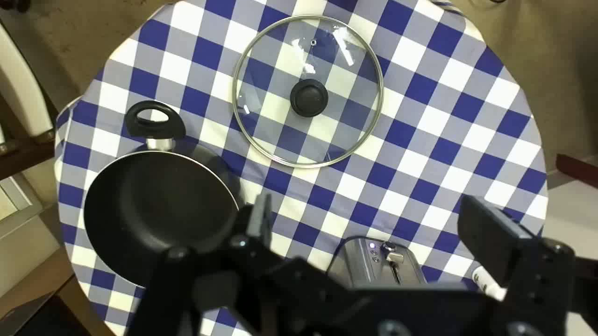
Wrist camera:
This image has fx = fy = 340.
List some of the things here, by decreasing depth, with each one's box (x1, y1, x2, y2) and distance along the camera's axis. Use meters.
1. black cooking pot: [84, 101, 242, 287], 0.631 m
2. silver toaster: [327, 237, 426, 288], 0.592 m
3. glass pot lid: [232, 15, 384, 168], 0.543 m

